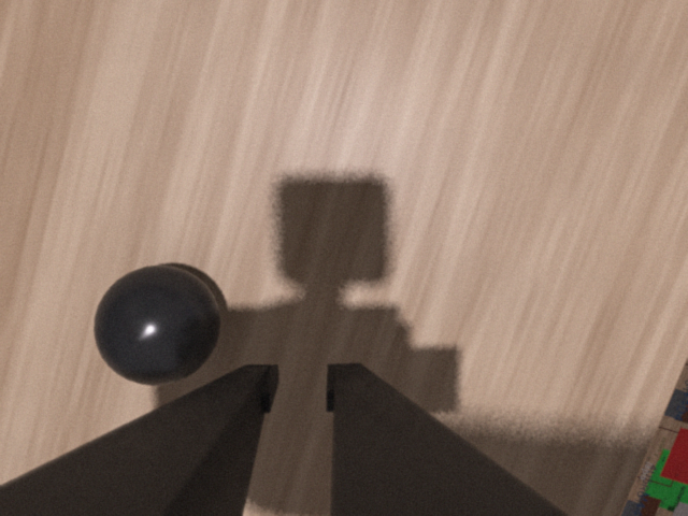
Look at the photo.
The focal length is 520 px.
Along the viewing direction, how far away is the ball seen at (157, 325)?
15.7 centimetres
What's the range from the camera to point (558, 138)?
18.6 centimetres
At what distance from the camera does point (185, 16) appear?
18.0 centimetres
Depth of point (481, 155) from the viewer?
18.7 centimetres
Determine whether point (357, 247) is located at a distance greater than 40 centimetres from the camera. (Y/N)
N
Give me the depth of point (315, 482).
20.5 centimetres
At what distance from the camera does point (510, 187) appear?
18.9 centimetres
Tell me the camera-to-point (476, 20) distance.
18.1 centimetres
